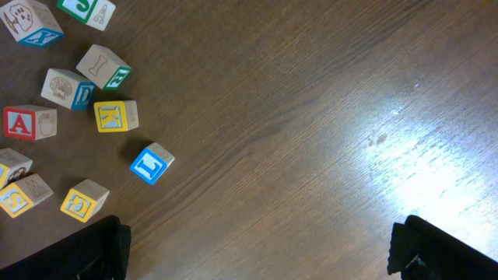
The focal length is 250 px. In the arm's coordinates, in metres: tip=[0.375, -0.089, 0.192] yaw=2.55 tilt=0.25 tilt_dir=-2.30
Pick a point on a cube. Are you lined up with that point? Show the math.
Cube: at (28, 123)
Going straight down, the gripper lands at: (241, 138)
Offset right in the image ≈ -0.217 m
Offset up in the image ≈ 0.020 m
Image right, in the arm's axes = (cos(yaw), sin(yaw)) = (cos(2.55), sin(2.55)) = (-0.830, 0.558)
Image up, in the arm's axes = (-sin(yaw), cos(yaw)) = (-0.558, -0.830)
Move = offset right × image right + offset up × image up = -0.217 × (-0.830, 0.558) + 0.020 × (-0.558, -0.830) = (0.169, -0.138) m
New position = tip + move = (0.375, -0.089) + (0.169, -0.138) = (0.544, -0.227) m
Distance to move = √(0.169² + (-0.138)²) = 0.218 m
Lined up (within 0.02 m)? 0.218 ≥ 0.02, so no
